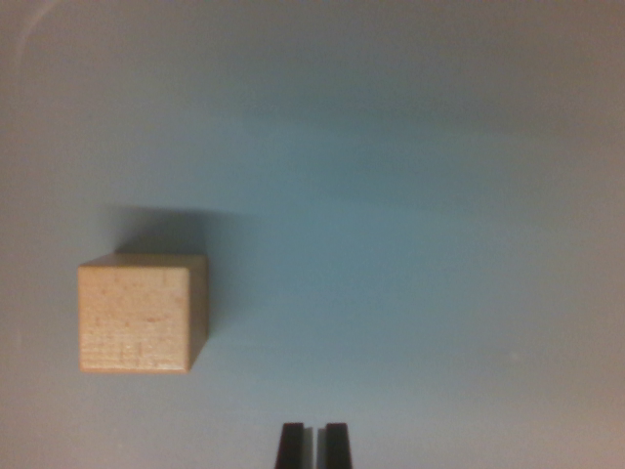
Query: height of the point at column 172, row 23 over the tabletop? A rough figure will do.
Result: Its height is 0 centimeters.
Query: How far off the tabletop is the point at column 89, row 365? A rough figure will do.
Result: Its height is 4 centimeters.
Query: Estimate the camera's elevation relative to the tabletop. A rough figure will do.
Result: The camera is at 28 centimeters.
